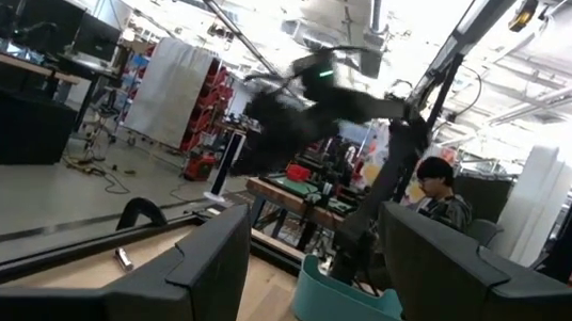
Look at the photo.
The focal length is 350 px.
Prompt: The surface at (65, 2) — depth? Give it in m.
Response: 3.48 meters

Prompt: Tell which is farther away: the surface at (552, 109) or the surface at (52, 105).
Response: the surface at (552, 109)

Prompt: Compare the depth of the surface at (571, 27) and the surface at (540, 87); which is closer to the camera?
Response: the surface at (571, 27)

